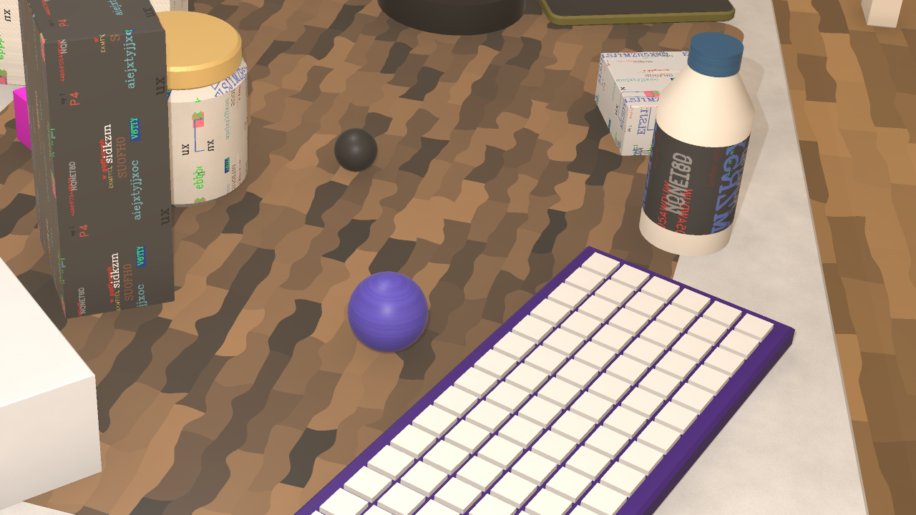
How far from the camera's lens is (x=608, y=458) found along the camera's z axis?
31.47 inches

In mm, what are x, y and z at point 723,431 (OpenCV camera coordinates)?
(136, 89, 849)

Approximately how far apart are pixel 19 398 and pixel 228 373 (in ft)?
0.47

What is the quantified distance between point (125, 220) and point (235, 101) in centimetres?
12.7

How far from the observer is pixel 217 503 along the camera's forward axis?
0.78 meters

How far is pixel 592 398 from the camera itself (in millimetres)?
836

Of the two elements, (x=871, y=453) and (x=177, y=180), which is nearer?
(x=177, y=180)

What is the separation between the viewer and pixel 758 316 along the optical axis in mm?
910

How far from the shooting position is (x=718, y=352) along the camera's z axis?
87.5 cm

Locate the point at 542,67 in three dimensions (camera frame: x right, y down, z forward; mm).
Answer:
(59, -133, 1164)

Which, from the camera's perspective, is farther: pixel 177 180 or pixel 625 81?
pixel 625 81

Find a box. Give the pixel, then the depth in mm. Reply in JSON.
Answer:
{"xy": [100, 150], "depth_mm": 838}

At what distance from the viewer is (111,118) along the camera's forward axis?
0.83m

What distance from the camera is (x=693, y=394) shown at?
0.84m

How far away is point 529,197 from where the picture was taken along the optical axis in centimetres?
102.2

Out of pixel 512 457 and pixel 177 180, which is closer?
pixel 512 457

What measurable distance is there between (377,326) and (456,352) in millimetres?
53

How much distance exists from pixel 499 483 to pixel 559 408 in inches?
2.61
